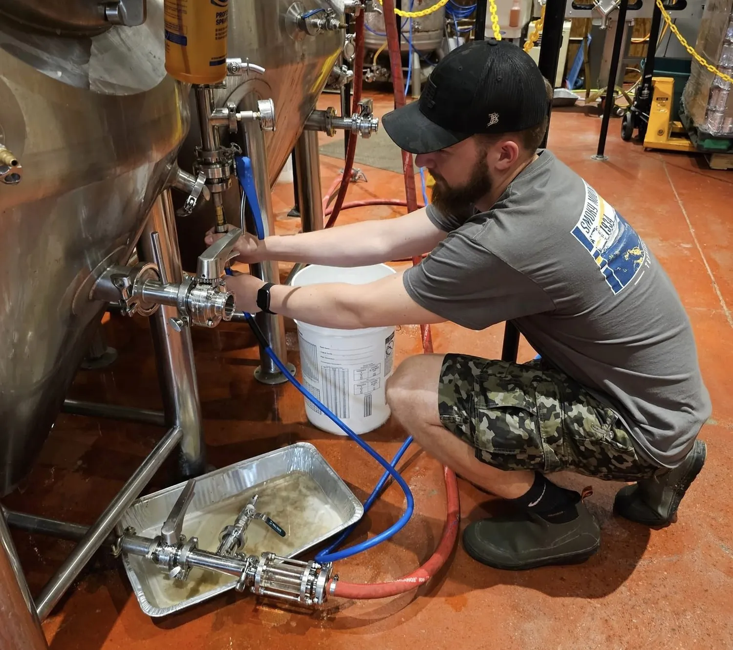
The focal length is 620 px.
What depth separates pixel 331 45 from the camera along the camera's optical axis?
1.57 meters

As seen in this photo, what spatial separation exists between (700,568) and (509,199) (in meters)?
0.77

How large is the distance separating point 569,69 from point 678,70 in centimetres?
127

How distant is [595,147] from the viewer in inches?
140

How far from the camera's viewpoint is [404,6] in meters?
4.25

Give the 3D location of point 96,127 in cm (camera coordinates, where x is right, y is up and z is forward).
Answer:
(-30, 22, 70)

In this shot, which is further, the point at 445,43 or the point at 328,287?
the point at 445,43

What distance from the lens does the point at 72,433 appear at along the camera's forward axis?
151 centimetres

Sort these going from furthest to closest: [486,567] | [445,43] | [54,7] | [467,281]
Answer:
1. [445,43]
2. [486,567]
3. [467,281]
4. [54,7]

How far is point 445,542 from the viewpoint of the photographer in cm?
115

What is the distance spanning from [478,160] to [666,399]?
1.64 ft

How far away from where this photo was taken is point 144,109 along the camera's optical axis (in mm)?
783

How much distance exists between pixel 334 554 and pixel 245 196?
0.70 m

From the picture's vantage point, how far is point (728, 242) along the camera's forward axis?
240 centimetres

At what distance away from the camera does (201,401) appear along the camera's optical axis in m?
1.61

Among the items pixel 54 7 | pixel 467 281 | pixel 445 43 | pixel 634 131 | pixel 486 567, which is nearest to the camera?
pixel 54 7

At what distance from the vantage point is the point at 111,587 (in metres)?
1.11

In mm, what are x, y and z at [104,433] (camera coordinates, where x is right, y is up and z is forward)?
(-637, -264, 1515)

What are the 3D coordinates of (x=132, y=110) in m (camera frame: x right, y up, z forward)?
(-0.28, 0.26, 0.76)

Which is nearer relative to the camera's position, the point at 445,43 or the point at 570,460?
the point at 570,460

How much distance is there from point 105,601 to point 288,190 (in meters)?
2.21

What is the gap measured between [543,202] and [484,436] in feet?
1.31

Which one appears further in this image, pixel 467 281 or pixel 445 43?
pixel 445 43
